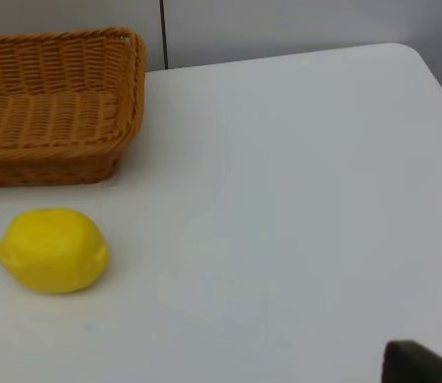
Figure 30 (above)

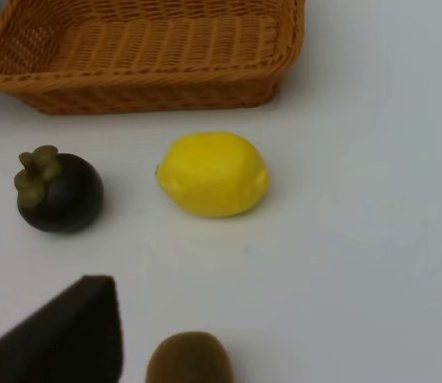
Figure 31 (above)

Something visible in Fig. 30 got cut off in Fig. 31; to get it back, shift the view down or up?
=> up
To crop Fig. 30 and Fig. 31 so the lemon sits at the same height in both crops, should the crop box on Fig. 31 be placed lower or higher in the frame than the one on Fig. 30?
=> higher
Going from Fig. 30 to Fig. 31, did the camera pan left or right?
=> left
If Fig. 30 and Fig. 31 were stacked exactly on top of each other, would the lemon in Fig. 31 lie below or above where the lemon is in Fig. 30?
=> above
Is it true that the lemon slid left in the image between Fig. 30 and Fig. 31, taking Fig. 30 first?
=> no
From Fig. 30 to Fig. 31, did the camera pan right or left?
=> left
